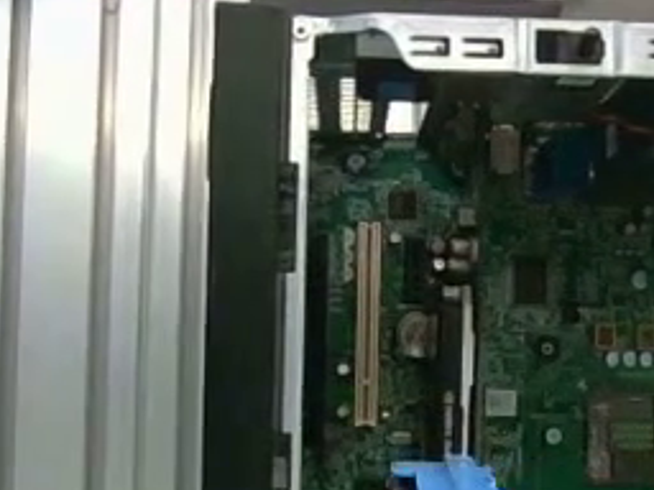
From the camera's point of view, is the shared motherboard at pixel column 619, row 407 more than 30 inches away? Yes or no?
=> no
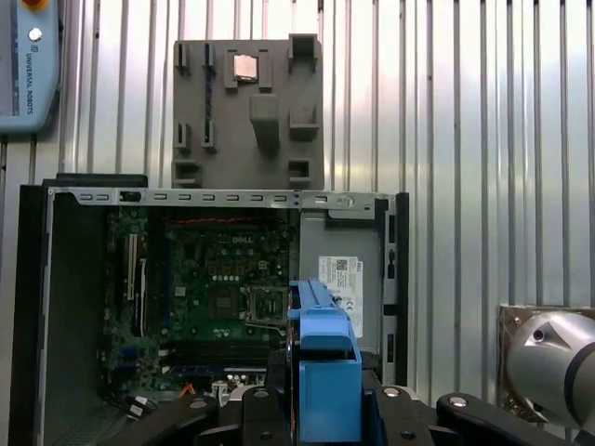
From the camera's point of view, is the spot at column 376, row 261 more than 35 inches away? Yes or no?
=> no
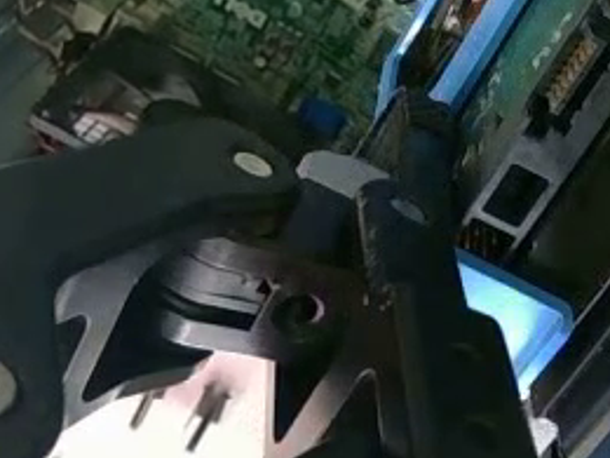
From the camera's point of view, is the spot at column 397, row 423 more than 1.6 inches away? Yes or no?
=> yes
